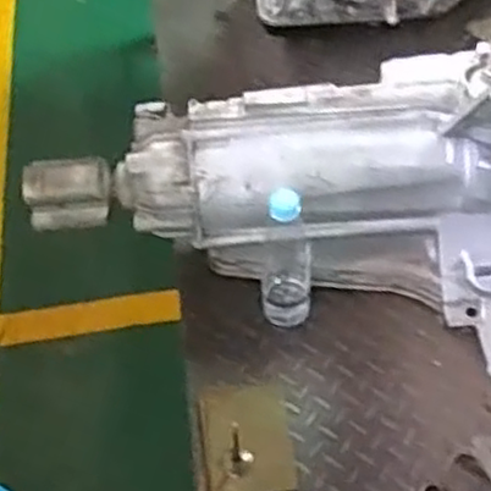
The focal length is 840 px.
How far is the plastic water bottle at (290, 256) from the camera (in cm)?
104.6
